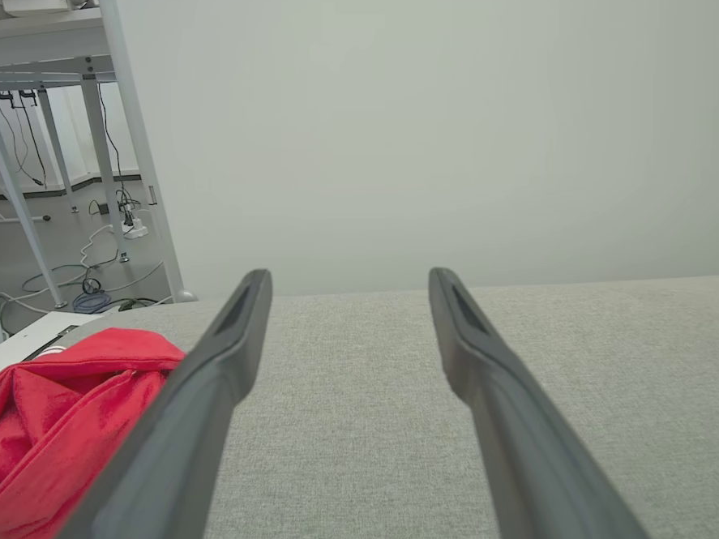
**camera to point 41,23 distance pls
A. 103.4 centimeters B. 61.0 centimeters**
B

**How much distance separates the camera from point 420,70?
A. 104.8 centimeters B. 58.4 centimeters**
B

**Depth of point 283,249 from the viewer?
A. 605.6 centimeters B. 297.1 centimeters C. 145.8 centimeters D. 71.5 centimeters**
D

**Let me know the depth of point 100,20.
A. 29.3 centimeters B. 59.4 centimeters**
B

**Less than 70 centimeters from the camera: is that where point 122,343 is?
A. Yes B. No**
A

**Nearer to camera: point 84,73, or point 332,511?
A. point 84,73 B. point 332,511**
B

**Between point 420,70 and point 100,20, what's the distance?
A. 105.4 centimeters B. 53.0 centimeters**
B

